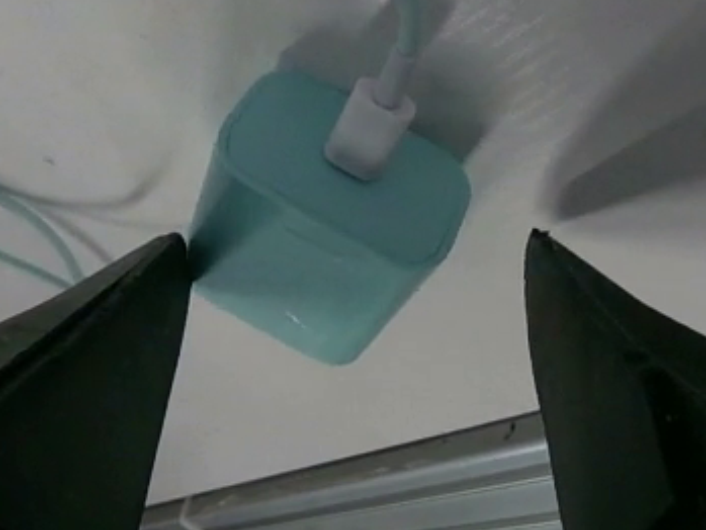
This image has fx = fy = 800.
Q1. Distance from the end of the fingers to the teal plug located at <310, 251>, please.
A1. 2.2 centimetres

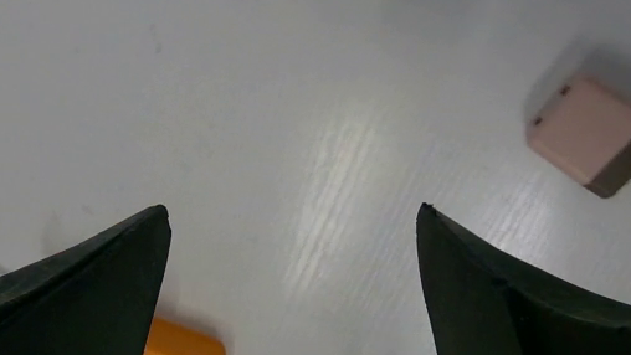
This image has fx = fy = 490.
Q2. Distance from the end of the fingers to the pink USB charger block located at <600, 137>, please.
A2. 14.6 centimetres

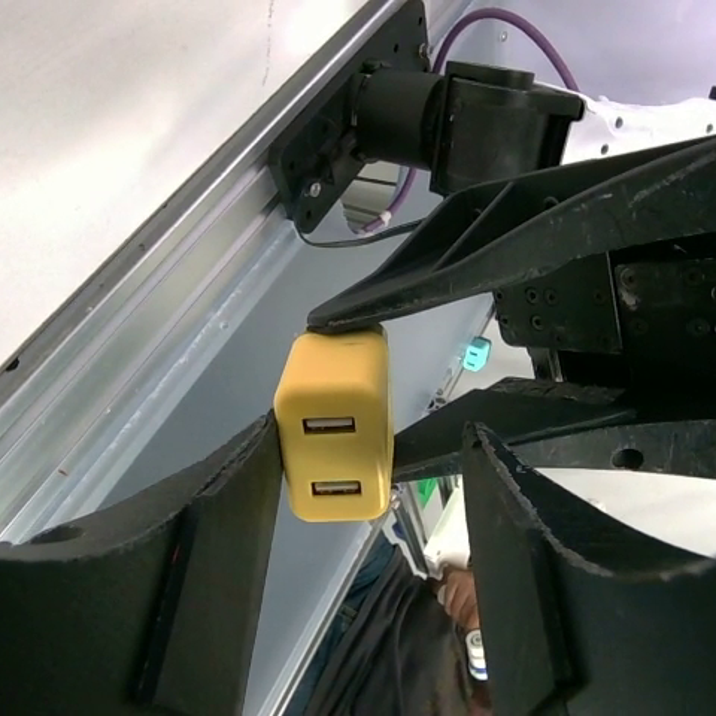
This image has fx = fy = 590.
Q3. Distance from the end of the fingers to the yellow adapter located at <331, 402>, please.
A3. 1.7 centimetres

